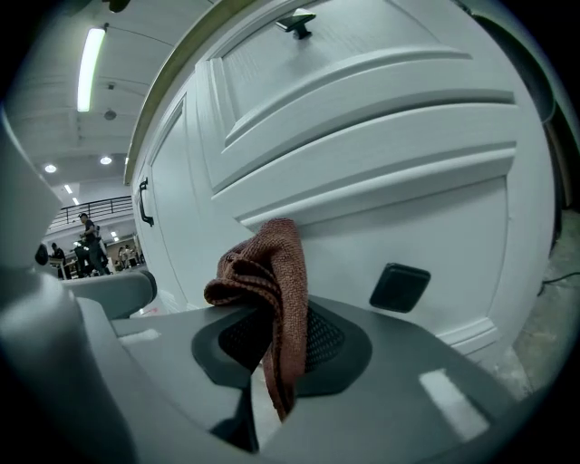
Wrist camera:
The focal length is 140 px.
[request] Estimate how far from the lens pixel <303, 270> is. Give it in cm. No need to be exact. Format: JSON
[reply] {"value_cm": 8}
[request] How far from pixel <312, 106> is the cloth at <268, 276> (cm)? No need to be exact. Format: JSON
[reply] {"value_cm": 11}
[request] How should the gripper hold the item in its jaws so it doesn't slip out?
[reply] Pinch a thick, bunched-up part firmly
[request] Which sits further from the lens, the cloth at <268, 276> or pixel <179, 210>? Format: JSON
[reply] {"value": "pixel <179, 210>"}
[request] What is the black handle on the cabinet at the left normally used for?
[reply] Pulling the cabinet door open
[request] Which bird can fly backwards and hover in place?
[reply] A hummingbird
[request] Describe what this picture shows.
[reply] A gripper holds a brown cloth in front of a white cabinet with dark handles, with people in a large room in the background.
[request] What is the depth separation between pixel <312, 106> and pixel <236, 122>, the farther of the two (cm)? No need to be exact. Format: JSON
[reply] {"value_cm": 3}
